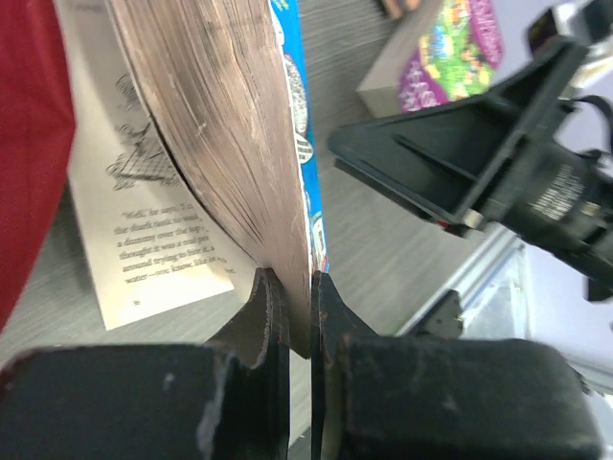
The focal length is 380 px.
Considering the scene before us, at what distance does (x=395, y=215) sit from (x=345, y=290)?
0.094 m

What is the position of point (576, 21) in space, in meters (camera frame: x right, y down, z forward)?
(0.153, -0.120, 0.213)

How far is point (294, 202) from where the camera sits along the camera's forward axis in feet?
0.448

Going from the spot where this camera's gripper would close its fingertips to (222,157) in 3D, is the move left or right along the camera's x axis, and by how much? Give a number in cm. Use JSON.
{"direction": "left", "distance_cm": 2.8}

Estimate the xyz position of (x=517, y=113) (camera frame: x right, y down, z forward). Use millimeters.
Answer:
(101, -57, 179)

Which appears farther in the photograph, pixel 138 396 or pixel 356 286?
pixel 356 286

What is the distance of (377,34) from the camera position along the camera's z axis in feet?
1.075

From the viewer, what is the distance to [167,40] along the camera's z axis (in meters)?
0.129

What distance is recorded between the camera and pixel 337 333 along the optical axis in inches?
3.30

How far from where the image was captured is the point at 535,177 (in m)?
0.204

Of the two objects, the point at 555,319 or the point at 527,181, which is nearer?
the point at 527,181

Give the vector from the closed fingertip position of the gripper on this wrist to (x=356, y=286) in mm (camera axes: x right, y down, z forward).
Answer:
(50, 32, 204)

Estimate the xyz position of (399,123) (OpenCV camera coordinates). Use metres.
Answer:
(0.048, -0.057, 0.196)

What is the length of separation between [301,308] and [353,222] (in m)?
0.224

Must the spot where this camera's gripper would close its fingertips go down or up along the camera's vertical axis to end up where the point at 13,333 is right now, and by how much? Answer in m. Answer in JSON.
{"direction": "down", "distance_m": 0.033}

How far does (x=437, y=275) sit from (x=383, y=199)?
0.142 meters

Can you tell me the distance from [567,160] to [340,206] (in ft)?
0.547

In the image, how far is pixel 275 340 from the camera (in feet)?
0.264

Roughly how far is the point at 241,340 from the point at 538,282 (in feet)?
2.201

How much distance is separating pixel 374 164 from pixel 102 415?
18.4 cm

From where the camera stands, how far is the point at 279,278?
0.437ft

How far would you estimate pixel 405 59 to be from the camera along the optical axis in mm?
308

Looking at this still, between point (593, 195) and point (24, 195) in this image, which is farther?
point (593, 195)

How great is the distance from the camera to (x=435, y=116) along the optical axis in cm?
19.3

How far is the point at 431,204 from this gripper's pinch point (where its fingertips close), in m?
0.082

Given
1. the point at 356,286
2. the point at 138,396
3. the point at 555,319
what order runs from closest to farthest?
1. the point at 138,396
2. the point at 356,286
3. the point at 555,319

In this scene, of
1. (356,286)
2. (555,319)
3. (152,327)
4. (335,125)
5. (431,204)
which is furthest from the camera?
(555,319)
